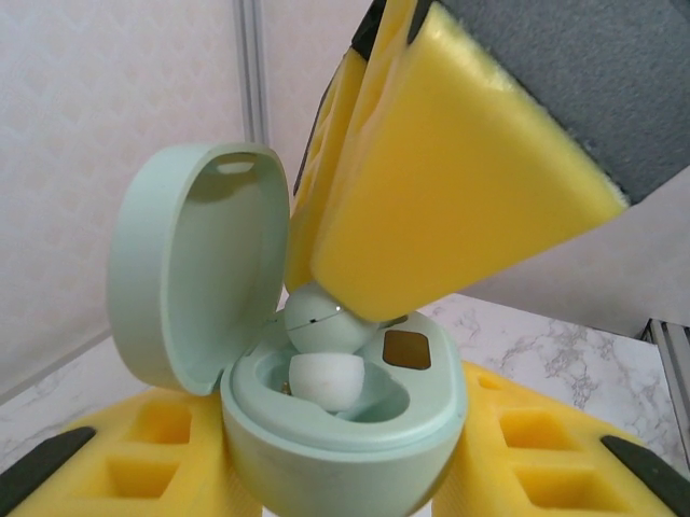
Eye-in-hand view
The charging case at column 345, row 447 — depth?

0.051 meters.

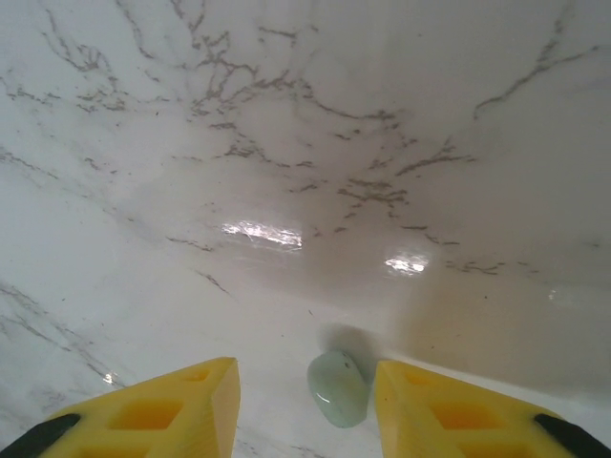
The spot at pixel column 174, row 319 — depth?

0.132 meters.

